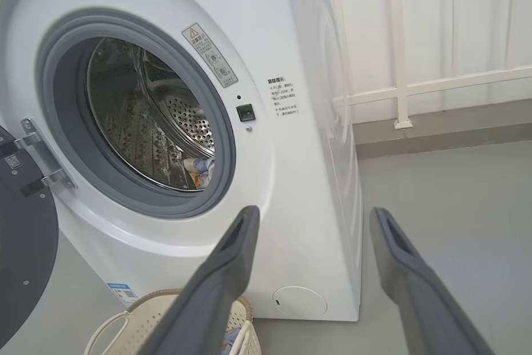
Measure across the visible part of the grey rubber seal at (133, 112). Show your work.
Actual size ≈ 34.4 cm
Endpoints: (60, 22), (210, 207)
Apparent size = √((210 − 60)² + (207 − 22)²) = 238 px
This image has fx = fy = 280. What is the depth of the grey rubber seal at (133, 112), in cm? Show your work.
Distance = focal length × actual size ÷ apparent size = 280 × 34.4 ÷ 238 = 40.5 cm
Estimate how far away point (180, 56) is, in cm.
35.9
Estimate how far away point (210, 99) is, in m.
0.381
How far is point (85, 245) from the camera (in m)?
0.579
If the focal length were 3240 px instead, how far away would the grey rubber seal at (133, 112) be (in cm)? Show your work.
Distance = focal length × actual size ÷ apparent size = 3240 × 34.4 ÷ 238 = 468.3 cm
